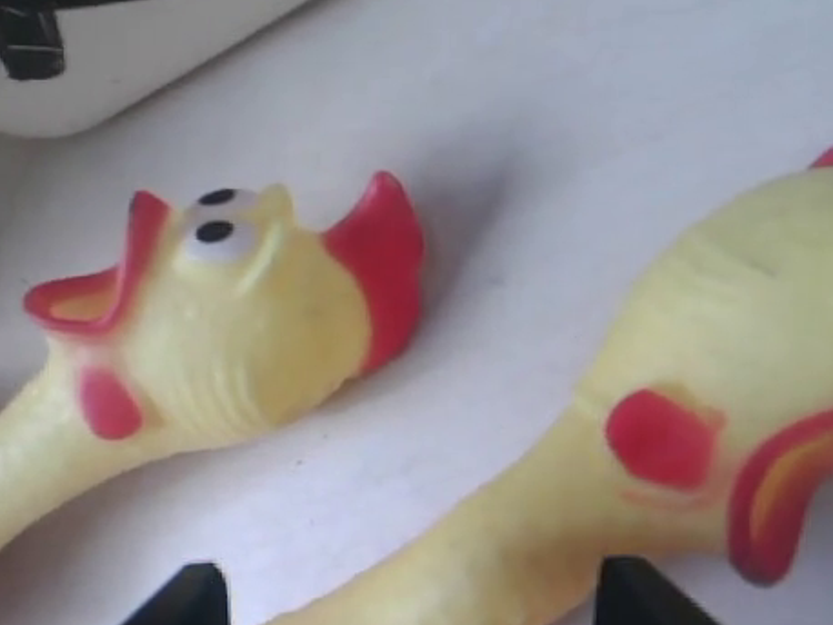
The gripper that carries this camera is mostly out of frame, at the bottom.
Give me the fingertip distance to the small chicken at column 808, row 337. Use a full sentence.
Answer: The small chicken at column 808, row 337 lies roughly 2.6 inches from the fingertips.
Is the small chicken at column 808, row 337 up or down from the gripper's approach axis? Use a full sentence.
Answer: In the gripper frame, the vertical direction toward the small chicken at column 808, row 337 is up.
